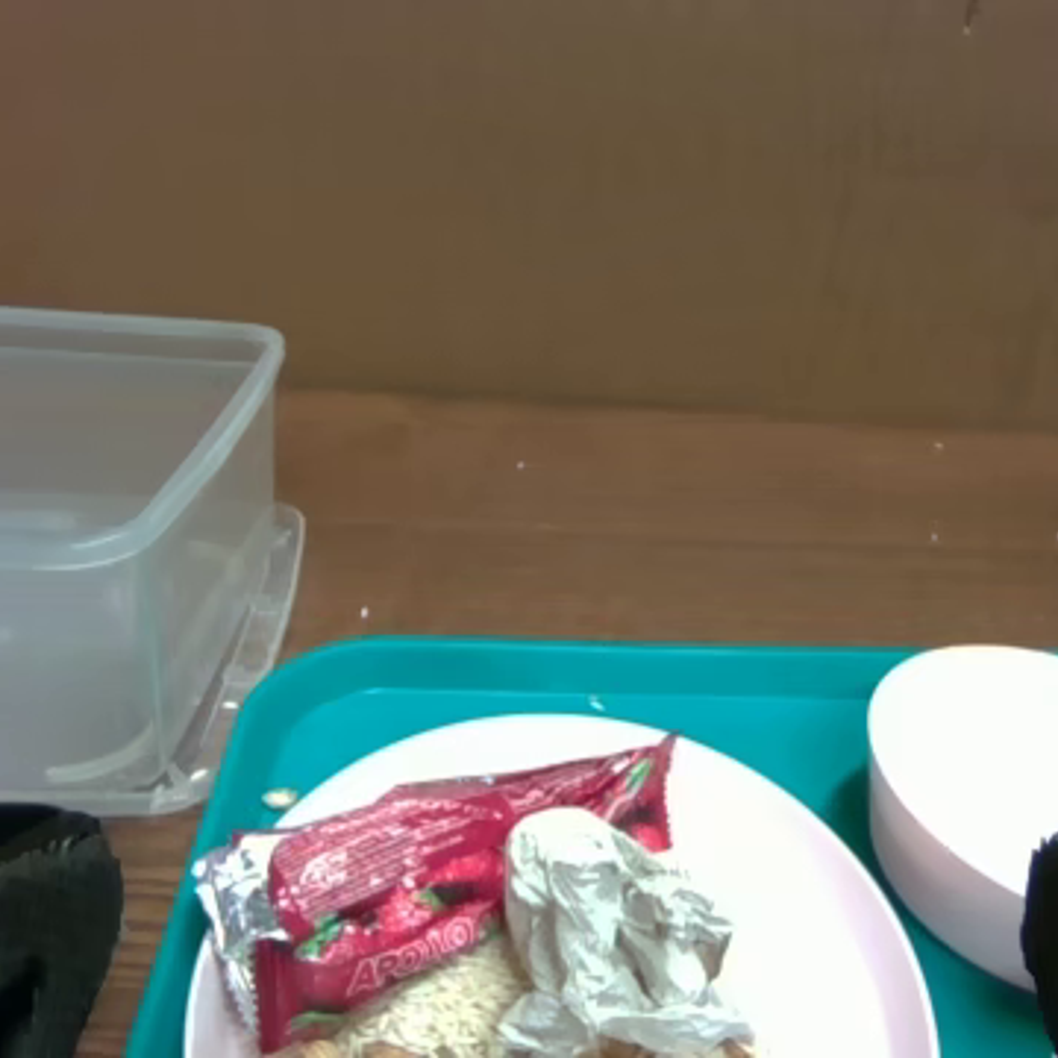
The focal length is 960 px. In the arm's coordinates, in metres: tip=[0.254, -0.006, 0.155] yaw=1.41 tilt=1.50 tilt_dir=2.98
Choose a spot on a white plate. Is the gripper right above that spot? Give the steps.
White plate: at (824, 983)
Spot straight below the gripper: below the picture
Error right in the picture ≈ 0.084 m
Error up in the picture ≈ 0.101 m
Picture right, in the arm's axes = (cos(yaw), sin(yaw)) = (cos(1.41), sin(1.41)) = (0.160, 0.987)
Picture up, in the arm's axes = (-sin(yaw), cos(yaw)) = (-0.987, 0.160)
Move = error right × picture right + error up × picture up = 0.084 × (0.160, 0.987) + 0.101 × (-0.987, 0.160) = (-0.086, 0.099) m
Target = tip + move = (0.254, -0.006) + (-0.086, 0.099) = (0.168, 0.093) m
Length of the move = √((-0.086)² + 0.099²) = 0.131 m
Lined up (within 0.02 m)? 0.131 ≥ 0.02, so no
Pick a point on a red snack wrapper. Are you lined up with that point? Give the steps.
Red snack wrapper: at (386, 880)
Spot straight below the gripper: below the picture
Error right in the picture ≈ -0.036 m
Error up in the picture ≈ 0.095 m
Picture right, in the arm's axes = (cos(yaw), sin(yaw)) = (cos(1.41), sin(1.41)) = (0.160, 0.987)
Picture up, in the arm's axes = (-sin(yaw), cos(yaw)) = (-0.987, 0.160)
Move = error right × picture right + error up × picture up = -0.036 × (0.160, 0.987) + 0.095 × (-0.987, 0.160) = (-0.100, -0.020) m
Target = tip + move = (0.254, -0.006) + (-0.100, -0.020) = (0.154, -0.026) m
Length of the move = √((-0.100)² + (-0.020)²) = 0.102 m
Lined up (within 0.02 m)? 0.102 ≥ 0.02, so no
